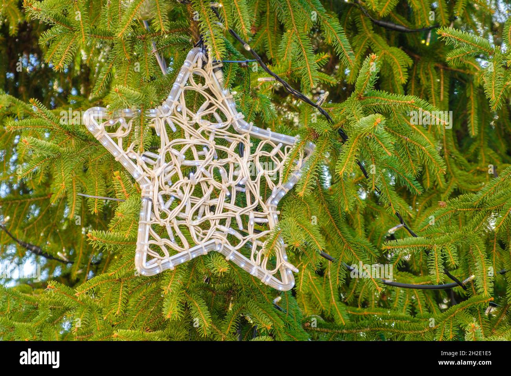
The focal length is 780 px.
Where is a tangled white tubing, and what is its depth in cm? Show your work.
Pixel: (210, 178)
Edge pixels: (163, 103), (278, 289)
Size in pixels = √((278 − 163)² + (289 − 103)²) = 219 px
Physical size ≈ 46.0 cm
Depth = focal length × physical size ÷ size in pixels = 780 × 46.0 ÷ 219 = 163.8 cm
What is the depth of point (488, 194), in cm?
171.4
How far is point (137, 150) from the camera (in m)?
1.624
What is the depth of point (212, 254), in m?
1.642
